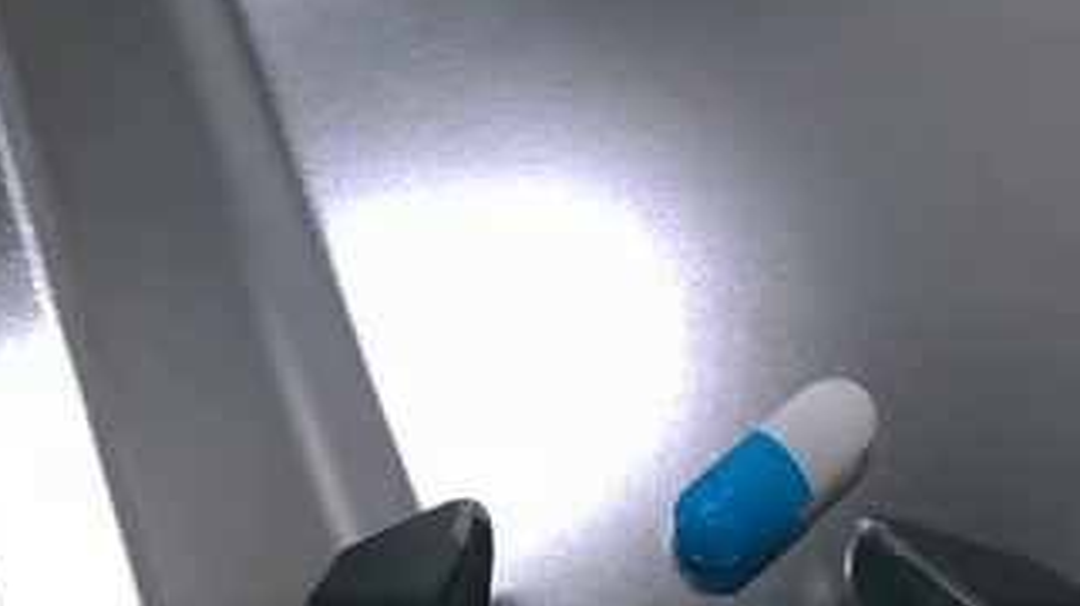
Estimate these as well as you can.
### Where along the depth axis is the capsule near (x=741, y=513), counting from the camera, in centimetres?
10.9 cm

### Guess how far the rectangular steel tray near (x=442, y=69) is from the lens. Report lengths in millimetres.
129 mm

